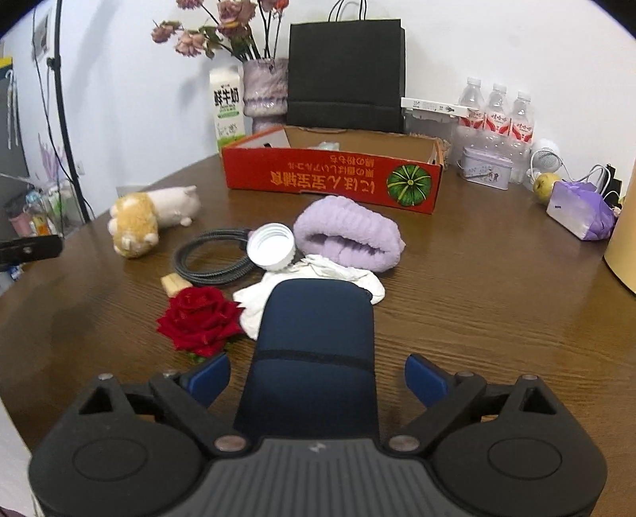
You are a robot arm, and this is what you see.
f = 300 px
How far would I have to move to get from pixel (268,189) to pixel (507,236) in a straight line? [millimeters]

About 354 millimeters apart.

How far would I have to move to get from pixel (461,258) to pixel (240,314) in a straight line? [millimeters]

About 231 millimeters apart.

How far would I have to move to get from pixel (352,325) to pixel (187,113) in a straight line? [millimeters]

About 968 millimeters apart.

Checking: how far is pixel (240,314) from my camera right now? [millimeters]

Looks like 206 millimeters.

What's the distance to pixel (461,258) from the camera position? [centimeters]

It's 29 centimeters away.

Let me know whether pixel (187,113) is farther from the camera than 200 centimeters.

No.

